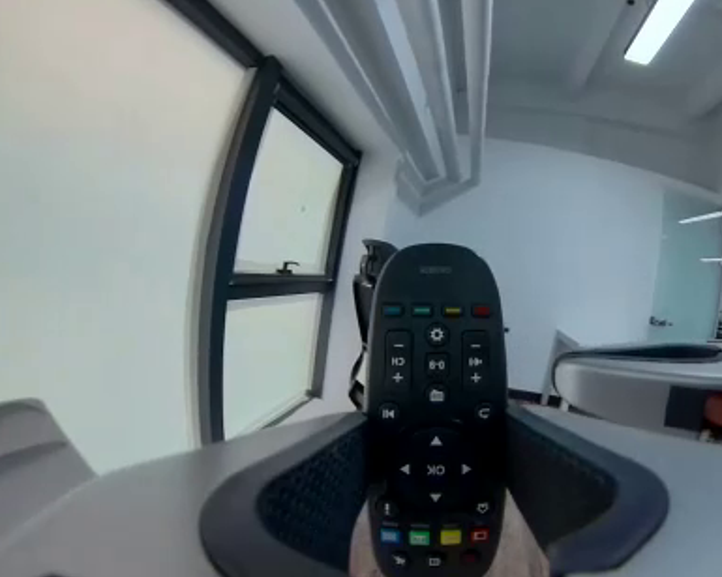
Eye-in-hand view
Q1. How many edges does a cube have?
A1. Twelve.

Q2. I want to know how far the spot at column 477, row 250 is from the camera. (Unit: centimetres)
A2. About 238 centimeters.

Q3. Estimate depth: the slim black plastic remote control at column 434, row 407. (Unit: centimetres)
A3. About 9 centimeters.

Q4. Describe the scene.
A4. A gripper holds up a black remote control with many buttons, some of them coloured, in a pale indoor room. On the left is a large dark-framed window with frosted-looking panes, and pale pipes or beams run along the ceiling. A ceiling light is on at the upper right, with a white surface below it further down.

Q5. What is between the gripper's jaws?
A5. A black remote control.

